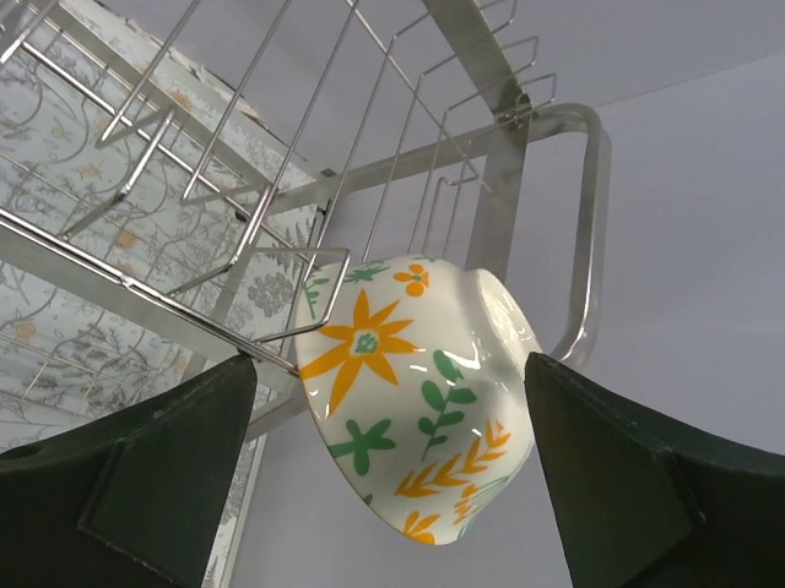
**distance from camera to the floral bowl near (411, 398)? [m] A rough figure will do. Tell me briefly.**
The estimated depth of the floral bowl near (411, 398) from the camera is 0.15 m.

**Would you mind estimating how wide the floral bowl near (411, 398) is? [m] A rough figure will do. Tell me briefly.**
For the floral bowl near (411, 398), the width is 0.09 m.

